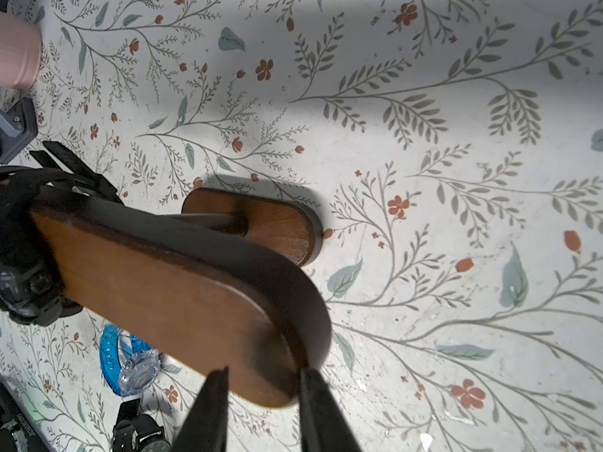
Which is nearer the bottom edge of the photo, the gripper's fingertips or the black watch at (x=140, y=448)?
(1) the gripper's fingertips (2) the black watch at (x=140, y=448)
(2)

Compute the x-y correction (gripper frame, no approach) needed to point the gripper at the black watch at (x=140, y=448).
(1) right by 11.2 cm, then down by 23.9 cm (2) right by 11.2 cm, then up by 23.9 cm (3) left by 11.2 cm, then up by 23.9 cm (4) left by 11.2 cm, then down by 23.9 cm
(4)

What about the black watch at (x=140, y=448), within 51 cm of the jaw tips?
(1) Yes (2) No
(1)

